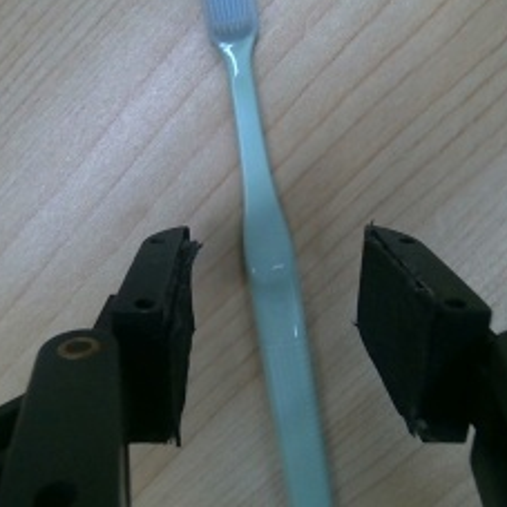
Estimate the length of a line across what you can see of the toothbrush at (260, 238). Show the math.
Real size ≈ 1.1 cm
Edges: (244, 241), (288, 234)
Apparent size = sqrt((288 - 244)^2 + (241 - 234)^2) = 45 px
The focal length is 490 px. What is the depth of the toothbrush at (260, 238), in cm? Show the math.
Depth = focal length * real size / apparent size = 490 * 1.1 / 45 = 12.0 cm
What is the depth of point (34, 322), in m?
0.135
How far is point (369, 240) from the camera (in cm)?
9.2
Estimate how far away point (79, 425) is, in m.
0.056
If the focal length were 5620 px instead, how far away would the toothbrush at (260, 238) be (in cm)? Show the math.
Depth = focal length * real size / apparent size = 5620 * 1.1 / 45 = 137.4 cm
